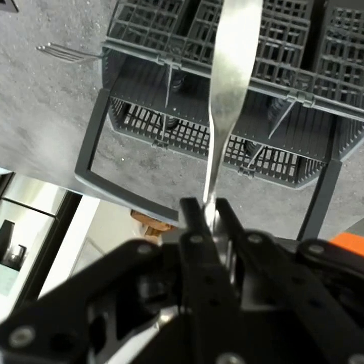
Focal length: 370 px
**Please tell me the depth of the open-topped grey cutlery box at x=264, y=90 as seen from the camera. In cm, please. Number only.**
29.0

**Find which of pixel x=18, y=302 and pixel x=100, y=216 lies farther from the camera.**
pixel x=100, y=216

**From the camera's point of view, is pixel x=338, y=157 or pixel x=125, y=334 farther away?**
pixel x=338, y=157

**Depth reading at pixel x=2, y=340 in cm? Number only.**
7.7

